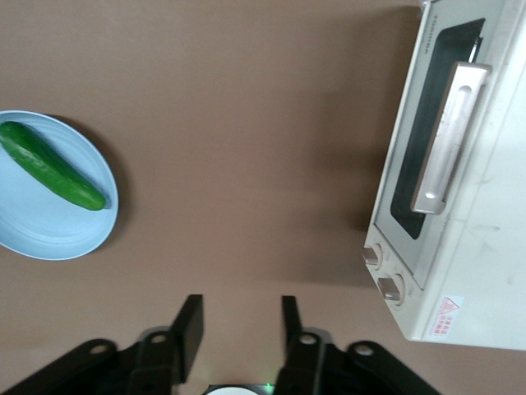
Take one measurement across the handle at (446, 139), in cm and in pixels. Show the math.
True span ≈ 13.2 cm
Edges: (422, 212), (473, 63)
Span in pixels = √((473 − 422)² + (212 − 63)²) = 157 px
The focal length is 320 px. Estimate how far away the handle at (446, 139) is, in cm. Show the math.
Depth = focal length × true span ÷ span in pixels = 320 × 13.2 ÷ 157 = 26.9 cm
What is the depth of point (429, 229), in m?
0.321
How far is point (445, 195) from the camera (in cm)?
29.3
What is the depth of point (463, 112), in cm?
26.4
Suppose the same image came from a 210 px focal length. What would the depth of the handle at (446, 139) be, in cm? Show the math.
Depth = focal length × true span ÷ span in pixels = 210 × 13.2 ÷ 157 = 17.7 cm
